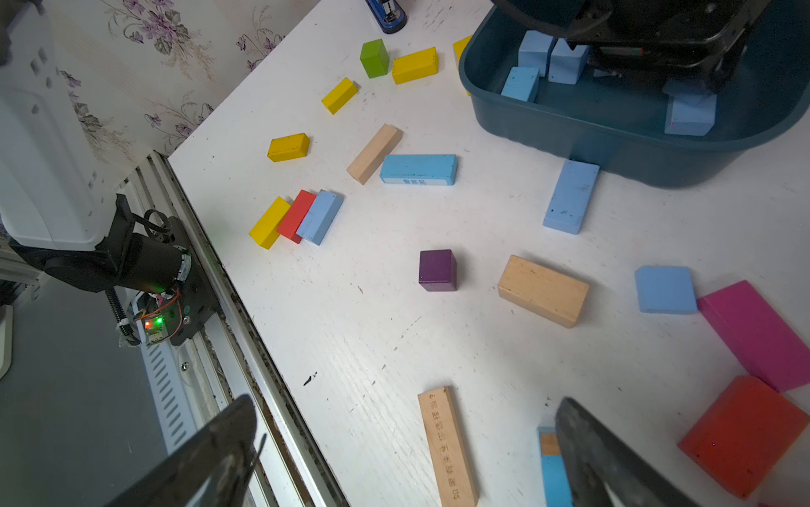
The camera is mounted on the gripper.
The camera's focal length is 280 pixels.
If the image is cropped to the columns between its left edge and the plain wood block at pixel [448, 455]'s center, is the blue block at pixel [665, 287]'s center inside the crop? No
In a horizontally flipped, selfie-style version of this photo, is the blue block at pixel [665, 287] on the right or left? Left
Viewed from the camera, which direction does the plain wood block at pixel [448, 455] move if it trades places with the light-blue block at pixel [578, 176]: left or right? Right
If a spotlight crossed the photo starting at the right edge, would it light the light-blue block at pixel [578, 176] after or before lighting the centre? Before
